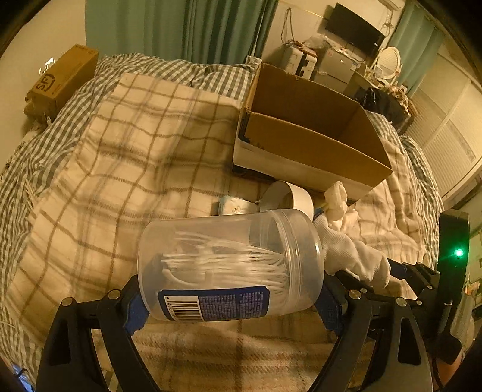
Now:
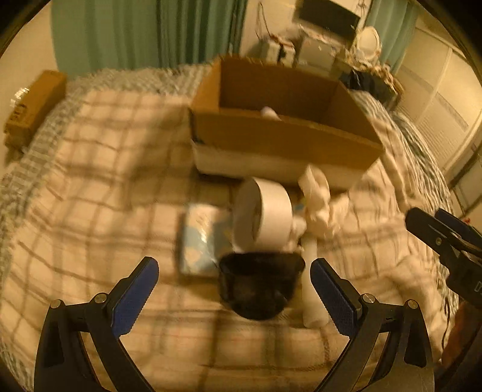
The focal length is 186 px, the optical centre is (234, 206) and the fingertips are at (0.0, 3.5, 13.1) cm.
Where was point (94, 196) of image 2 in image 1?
[126, 176]
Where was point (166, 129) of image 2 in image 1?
[201, 122]
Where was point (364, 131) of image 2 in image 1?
[376, 151]
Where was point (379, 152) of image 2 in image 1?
[388, 171]
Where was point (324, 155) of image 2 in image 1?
[342, 169]
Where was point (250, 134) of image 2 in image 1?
[290, 141]
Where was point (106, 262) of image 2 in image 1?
[137, 240]
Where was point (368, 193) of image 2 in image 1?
[372, 207]
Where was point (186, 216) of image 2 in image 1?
[221, 205]
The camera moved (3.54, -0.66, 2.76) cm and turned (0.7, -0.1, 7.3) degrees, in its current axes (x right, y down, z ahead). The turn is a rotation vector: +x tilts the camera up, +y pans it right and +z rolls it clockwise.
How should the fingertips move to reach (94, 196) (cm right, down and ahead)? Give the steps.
Match in image 1: (126, 176)
Lens distortion: too large to triangulate
Depth: about 20.0 cm
Right of the camera: about -19.1 cm
Down from the camera: about -1.3 cm
From the fingertips = (right, down, depth) - fingertips = (-19.1, -1.3, 20.0) - (0.0, 3.5, 13.1) = (-19.1, -4.8, 6.9) cm
Is that point where the fingertips would close? no
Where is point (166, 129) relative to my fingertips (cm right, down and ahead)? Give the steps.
Match in image 1: (201, 122)
Lens distortion: too large to triangulate
Depth: about 26.6 cm
Right of the camera: about -10.9 cm
Down from the camera: about -12.4 cm
From the fingertips = (right, down, depth) - fingertips = (-10.9, -12.4, 26.6) - (0.0, 3.5, 13.1) = (-10.9, -15.9, 13.5) cm
Is that point where the fingertips would close? no
